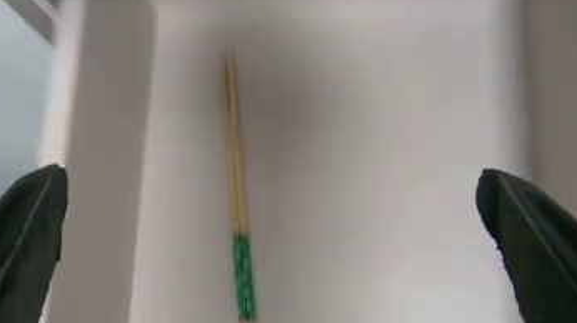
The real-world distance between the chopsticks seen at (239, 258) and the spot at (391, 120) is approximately 18.0 cm.
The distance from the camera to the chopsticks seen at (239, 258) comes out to 46.3 cm.
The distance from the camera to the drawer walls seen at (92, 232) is 37.2 cm.
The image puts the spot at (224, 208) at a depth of 48.1 cm.
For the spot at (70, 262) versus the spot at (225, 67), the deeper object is the spot at (225, 67).
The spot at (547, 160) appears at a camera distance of 43.5 cm.
